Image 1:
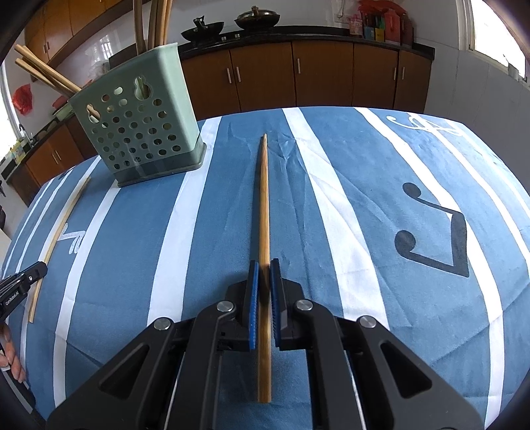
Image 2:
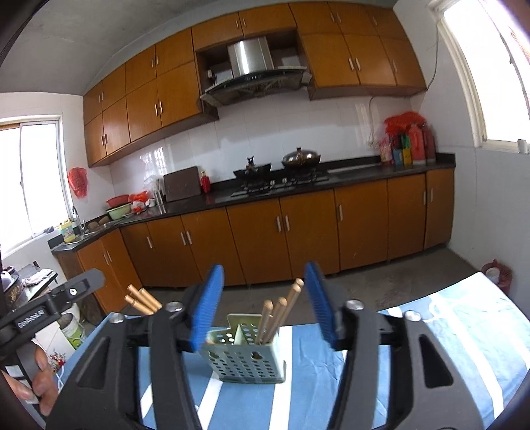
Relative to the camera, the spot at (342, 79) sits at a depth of 50.1 inches.
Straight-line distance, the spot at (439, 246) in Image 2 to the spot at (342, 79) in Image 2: 69.0 inches.
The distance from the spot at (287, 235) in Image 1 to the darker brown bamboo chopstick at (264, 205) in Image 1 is 1.2 inches.
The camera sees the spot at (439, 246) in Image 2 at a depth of 56.0 inches.
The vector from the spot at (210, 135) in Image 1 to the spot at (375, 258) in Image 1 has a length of 10.3 inches.
